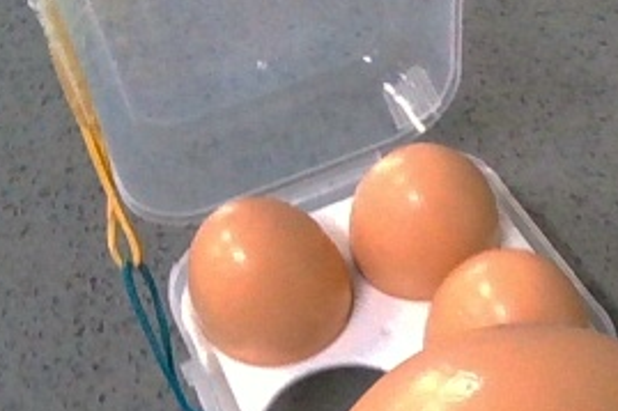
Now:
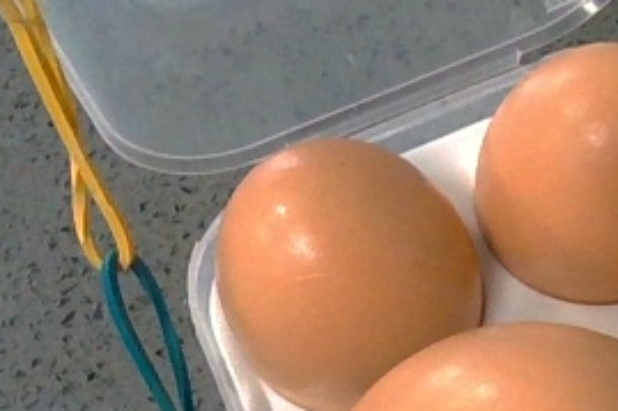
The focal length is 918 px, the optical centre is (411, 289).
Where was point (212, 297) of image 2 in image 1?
[184, 294]
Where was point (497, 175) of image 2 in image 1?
[361, 225]
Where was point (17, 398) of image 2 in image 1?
[44, 382]
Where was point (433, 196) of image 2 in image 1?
[317, 230]
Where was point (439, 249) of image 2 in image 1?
[320, 259]
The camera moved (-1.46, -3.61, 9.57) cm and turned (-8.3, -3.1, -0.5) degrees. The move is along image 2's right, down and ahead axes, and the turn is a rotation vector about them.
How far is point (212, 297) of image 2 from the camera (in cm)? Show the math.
Same point in image 1: (184, 294)
Lens distortion: small
With the camera's turn undone = (184, 294) rotated by (8.3, 3.1, 0.5) degrees = (235, 159)
Shift in y = 159 - 297 = -138 px
Pixels from centre = 159 - 289 = -130 px
Depth = (focal length * move down - pixels from centre * move ahead) / shift = (918 * (-3.61) - (-130) * 9.57) / (-138) = (-3313.98 - (-1244.1)) / (-138) = -2069.88 / (-138) = 15.0 cm
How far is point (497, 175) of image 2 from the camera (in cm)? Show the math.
Same point in image 1: (361, 225)
Lens distortion: small
With the camera's turn undone = (361, 225) rotated by (8.3, 3.1, 0.5) degrees = (411, 89)
Shift in x = 411 - 497 = -86 px
Pixels from centre = 411 - 411 = 0 px
Depth = (focal length * move right - pixels from centre * move ahead) / shift = (918 * (-1.46) - 0 * 9.57) / (-86) = (-1340.28 - 0) / (-86) = -1340.28 / (-86) = 15.6 cm
